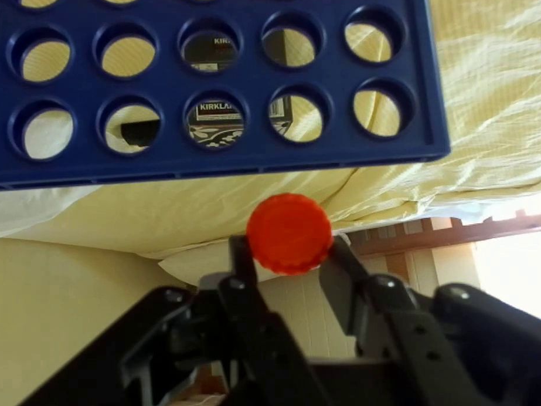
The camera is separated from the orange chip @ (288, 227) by 15.5 cm.
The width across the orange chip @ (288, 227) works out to 3.0 cm.
